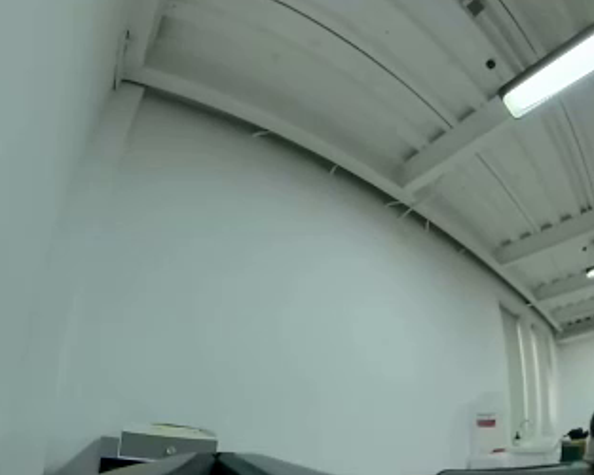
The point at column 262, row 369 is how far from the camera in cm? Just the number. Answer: 109.8
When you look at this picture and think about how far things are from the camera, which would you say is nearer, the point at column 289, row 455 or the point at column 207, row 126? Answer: point at column 289, row 455
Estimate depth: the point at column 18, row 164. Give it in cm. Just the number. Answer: 46.9
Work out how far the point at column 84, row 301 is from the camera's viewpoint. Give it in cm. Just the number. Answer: 79.5
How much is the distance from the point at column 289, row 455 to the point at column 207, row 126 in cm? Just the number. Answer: 169.6
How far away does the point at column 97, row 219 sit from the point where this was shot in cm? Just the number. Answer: 91.1
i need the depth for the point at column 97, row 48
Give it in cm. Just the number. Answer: 82.6
